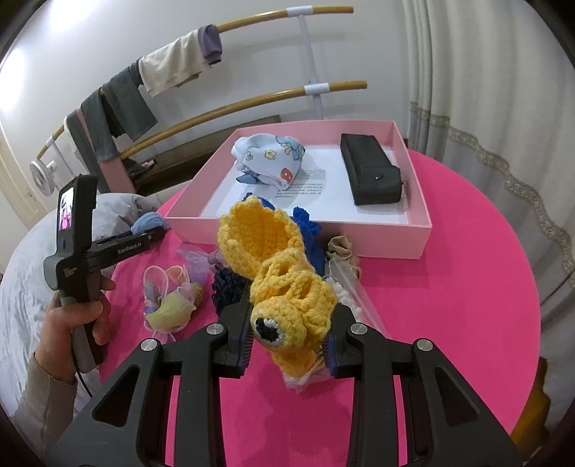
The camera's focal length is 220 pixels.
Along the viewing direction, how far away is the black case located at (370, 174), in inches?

10.0 inches from the camera.

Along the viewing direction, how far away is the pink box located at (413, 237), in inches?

6.9 inches from the camera.

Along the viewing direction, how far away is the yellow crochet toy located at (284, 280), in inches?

3.6 inches from the camera.

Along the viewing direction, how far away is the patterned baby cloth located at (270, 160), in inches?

10.6 inches from the camera.

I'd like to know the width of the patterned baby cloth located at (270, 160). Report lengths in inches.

About 3.8 inches, judging by the image.

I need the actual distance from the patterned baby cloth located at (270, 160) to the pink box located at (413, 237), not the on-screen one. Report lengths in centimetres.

18.9 centimetres

